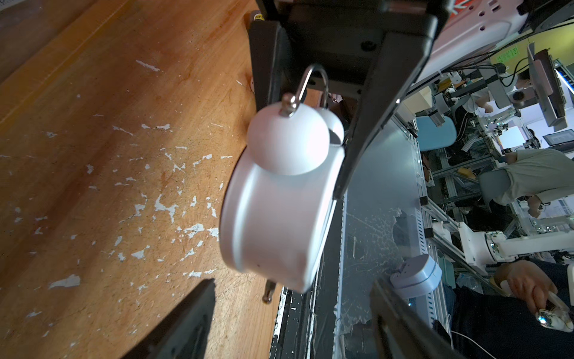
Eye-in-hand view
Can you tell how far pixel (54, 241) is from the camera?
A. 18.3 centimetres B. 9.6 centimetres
A

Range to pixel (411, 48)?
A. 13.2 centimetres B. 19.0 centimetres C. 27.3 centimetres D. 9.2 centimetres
D

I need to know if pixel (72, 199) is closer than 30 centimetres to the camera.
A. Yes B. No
A

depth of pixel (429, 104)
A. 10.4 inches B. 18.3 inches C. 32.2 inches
C

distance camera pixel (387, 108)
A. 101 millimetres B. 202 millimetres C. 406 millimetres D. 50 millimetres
A

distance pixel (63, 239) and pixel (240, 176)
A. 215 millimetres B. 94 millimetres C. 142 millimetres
A

